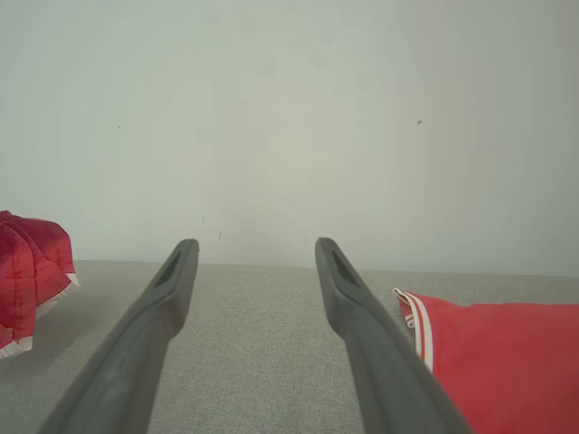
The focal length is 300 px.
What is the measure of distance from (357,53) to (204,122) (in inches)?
10.80

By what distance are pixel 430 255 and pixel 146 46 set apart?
24.06 inches

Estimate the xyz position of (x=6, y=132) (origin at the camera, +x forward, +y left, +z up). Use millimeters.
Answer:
(573, 585, 177)

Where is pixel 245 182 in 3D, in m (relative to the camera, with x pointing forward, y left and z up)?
(0.555, 0.082, 0.064)

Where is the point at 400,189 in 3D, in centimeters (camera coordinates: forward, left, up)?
(51.1, -18.3, 4.5)

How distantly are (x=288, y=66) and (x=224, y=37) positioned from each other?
0.12 meters

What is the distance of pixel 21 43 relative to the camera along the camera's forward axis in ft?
1.76

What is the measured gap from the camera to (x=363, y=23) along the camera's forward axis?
470mm

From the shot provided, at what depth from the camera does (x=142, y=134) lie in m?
0.56

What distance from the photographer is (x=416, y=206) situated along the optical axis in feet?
1.67

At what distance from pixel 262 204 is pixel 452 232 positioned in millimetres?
328

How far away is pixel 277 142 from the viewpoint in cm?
52.9

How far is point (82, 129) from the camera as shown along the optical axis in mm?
563

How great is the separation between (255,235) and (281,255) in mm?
64

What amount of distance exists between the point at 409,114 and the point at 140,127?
0.47m

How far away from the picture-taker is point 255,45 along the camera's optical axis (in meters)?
0.50

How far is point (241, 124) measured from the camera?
53.1 centimetres

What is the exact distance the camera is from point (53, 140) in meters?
0.57
